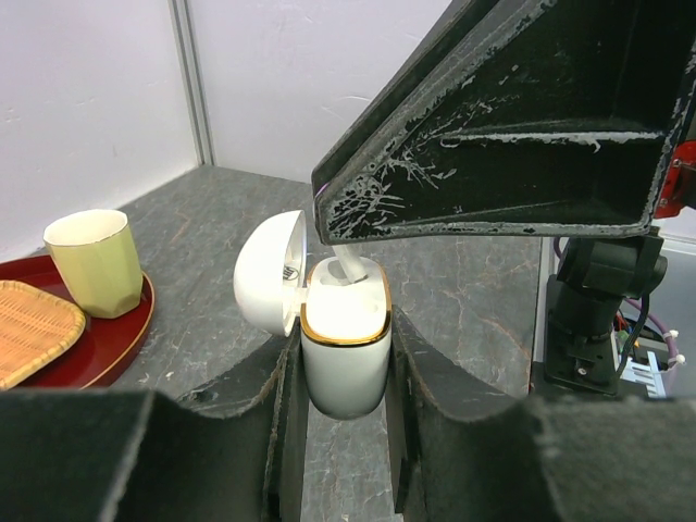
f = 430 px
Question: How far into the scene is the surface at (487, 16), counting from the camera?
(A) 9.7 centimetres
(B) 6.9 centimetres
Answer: A

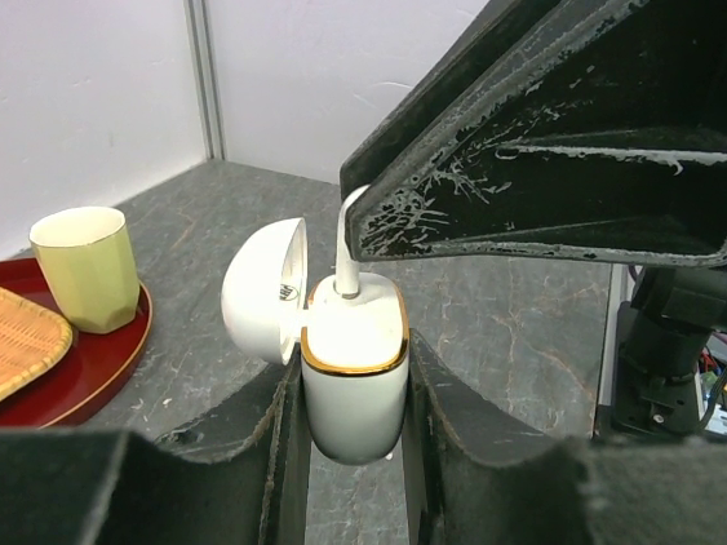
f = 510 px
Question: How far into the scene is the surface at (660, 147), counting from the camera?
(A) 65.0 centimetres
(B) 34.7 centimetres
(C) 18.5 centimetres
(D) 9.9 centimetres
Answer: D

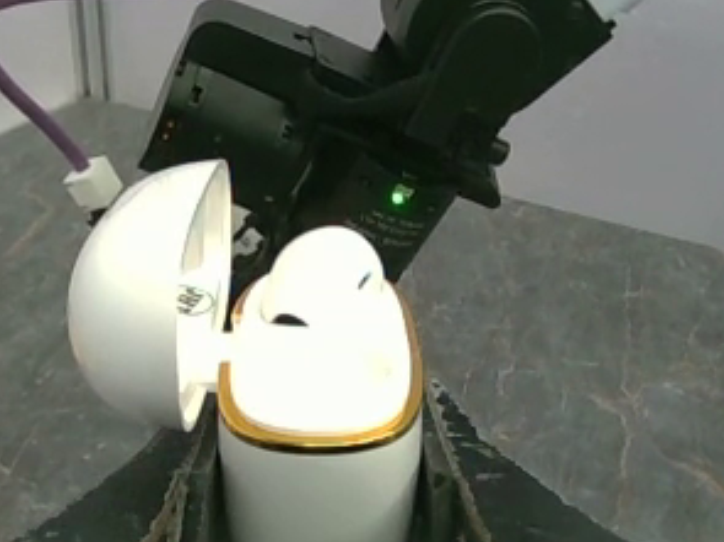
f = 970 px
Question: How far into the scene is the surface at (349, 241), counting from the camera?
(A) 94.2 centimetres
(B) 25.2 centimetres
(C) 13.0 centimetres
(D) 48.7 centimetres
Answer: C

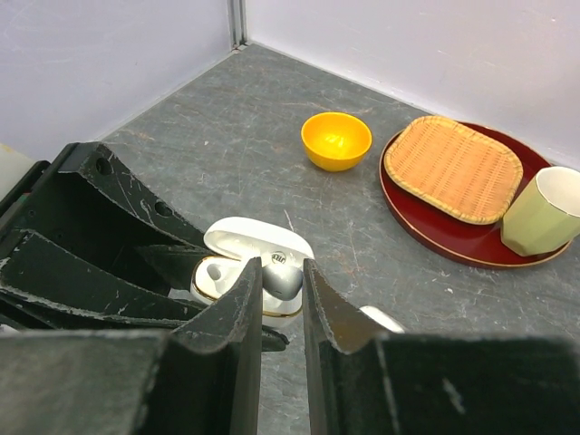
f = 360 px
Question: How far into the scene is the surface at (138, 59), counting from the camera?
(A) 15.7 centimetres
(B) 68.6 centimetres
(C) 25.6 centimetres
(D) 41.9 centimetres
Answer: B

